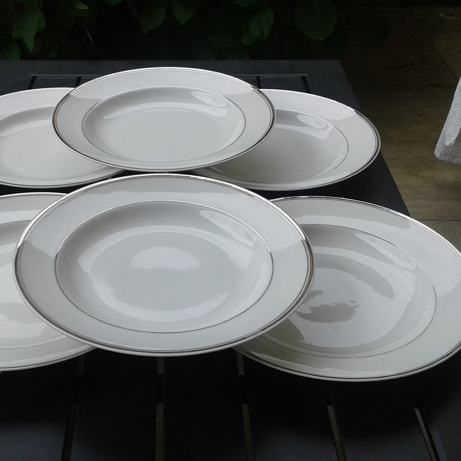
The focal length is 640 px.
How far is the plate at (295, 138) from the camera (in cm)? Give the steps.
Edges: (194, 170), (379, 136)
Real size ≈ 22.0 cm
Size in the image = √((379 − 194)² + (170 − 136)²) = 188 px
Distance = focal length × real size / size in the image = 640 × 22.0 / 188 = 74.9 cm
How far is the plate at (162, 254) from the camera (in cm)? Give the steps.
Edges: (14, 263), (312, 263)
Real size ≈ 25.3 cm
Size in the image = 312 − 14 = 298 px
Distance = focal length × real size / size in the image = 640 × 25.3 / 298 = 54.3 cm
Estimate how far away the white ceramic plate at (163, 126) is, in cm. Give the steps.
Edges: (52, 119), (274, 119)
Real size ≈ 25.4 cm
Size in the image = 274 − 52 = 222 px
Distance = focal length × real size / size in the image = 640 × 25.4 / 222 = 73.2 cm
